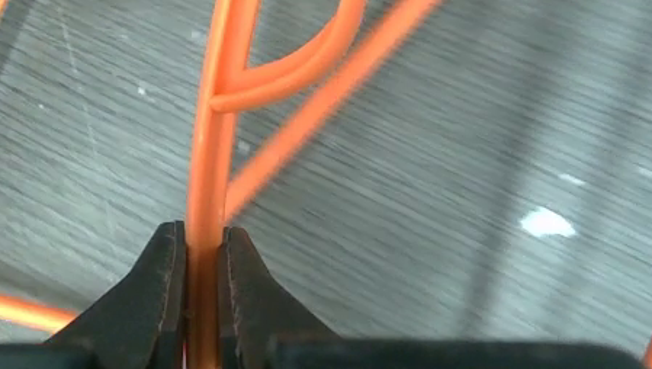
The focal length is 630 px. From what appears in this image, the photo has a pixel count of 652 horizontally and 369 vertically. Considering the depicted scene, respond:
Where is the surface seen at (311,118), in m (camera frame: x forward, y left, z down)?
(0.175, 0.005, -0.018)

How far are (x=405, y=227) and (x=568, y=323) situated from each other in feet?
0.158

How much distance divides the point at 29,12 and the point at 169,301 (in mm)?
126

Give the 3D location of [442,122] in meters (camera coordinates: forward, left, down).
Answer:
(0.174, -0.030, -0.017)

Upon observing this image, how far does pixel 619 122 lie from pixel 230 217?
103 mm

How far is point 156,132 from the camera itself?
0.586ft

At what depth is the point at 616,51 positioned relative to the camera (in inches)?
6.68

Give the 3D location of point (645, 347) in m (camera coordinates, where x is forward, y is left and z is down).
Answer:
(0.179, -0.081, 0.042)

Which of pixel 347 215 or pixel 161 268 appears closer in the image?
pixel 161 268

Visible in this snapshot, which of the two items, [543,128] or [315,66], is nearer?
[315,66]

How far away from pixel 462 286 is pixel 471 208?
2.2 cm

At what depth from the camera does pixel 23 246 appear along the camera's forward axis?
0.186 metres

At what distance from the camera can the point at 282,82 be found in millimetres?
124

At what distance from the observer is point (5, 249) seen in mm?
186

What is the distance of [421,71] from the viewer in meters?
0.173

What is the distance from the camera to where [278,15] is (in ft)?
0.566

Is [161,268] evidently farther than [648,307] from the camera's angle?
No

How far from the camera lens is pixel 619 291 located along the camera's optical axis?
17.8cm

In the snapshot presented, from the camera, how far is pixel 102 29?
0.175 m

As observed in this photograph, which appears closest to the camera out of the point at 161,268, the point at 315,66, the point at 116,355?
the point at 116,355

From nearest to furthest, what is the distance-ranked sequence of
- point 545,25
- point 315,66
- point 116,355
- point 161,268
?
point 116,355 < point 161,268 < point 315,66 < point 545,25

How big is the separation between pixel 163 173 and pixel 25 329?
70 mm
